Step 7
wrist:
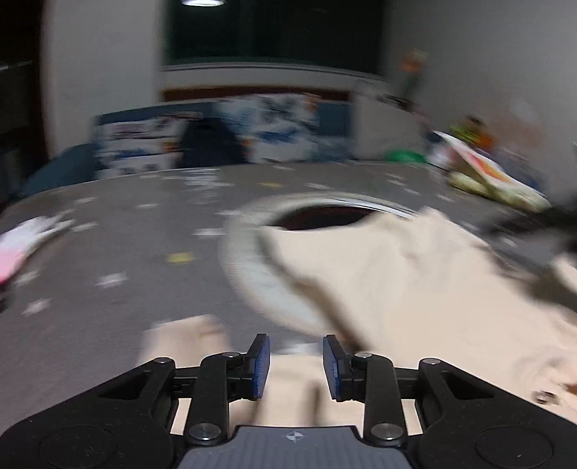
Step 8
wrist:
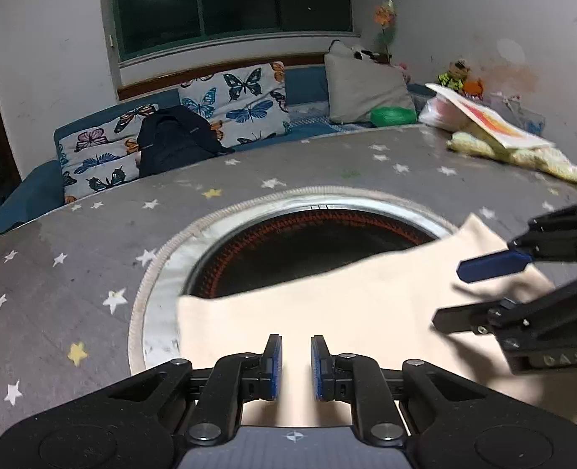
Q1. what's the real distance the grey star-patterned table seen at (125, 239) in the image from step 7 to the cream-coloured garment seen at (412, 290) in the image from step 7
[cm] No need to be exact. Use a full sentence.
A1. The cream-coloured garment seen at (412, 290) in the image from step 7 lies at a distance from the grey star-patterned table seen at (125, 239) in the image from step 7 of about 33 cm.

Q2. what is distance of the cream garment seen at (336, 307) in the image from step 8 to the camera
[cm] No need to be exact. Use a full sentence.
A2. The distance between the lens and the cream garment seen at (336, 307) in the image from step 8 is 21 cm.

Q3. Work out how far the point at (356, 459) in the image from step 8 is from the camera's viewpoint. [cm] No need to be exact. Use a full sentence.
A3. The point at (356, 459) in the image from step 8 is at a depth of 5 cm.

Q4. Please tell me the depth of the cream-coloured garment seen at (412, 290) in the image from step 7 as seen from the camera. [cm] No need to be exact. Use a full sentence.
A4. The range from the camera to the cream-coloured garment seen at (412, 290) in the image from step 7 is 29 cm.

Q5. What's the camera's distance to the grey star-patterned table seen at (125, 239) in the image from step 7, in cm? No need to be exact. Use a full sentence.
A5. Looking through the camera, the grey star-patterned table seen at (125, 239) in the image from step 7 is about 35 cm away.

